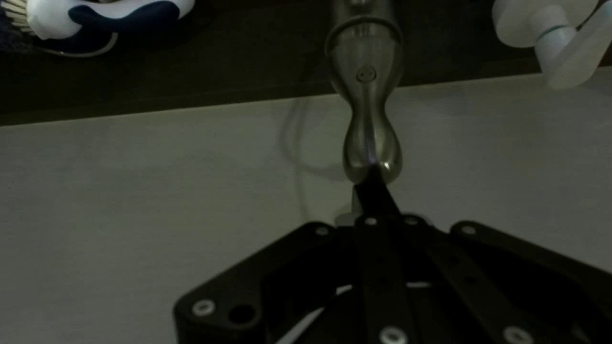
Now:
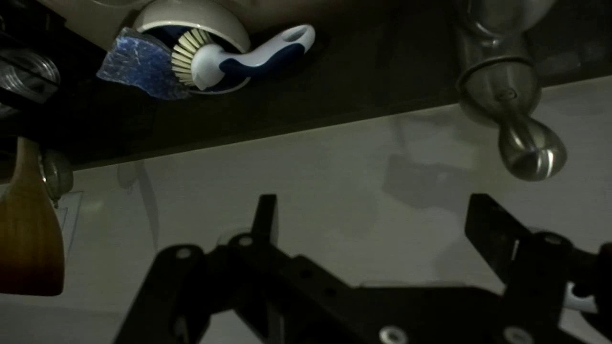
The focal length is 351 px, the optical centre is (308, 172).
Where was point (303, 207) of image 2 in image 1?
[164, 195]
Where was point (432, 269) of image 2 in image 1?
hidden
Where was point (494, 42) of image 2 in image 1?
[362, 0]
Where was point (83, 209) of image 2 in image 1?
out of view
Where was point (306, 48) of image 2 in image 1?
[182, 11]
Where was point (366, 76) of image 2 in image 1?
[250, 56]
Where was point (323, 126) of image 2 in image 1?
[199, 106]
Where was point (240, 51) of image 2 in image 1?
[99, 1]
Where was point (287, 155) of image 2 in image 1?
[153, 135]
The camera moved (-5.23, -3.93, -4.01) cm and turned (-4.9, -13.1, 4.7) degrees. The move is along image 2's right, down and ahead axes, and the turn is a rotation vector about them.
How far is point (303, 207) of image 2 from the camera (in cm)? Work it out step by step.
Match in image 1: (164, 195)
Lens distortion: small
Corrected for the turn = (164, 195) rotated by (4.9, 13.1, -4.7) degrees = (252, 172)
Disparity in x = 252 − 303 = -51 px
Pixels from centre = 252 − 308 = -56 px
Depth = (focal length × move right − pixels from centre × move ahead) ÷ disparity = (351 × (-5.23) − (-56) × (-4.01)) ÷ (-51) = (-1835.73 − 224.56) ÷ (-51) = -2060.29 ÷ (-51) = 40.4 cm
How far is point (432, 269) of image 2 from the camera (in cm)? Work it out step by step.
Match in image 1: hidden, so can't triangulate
Depth by eye ≈ 33.6 cm
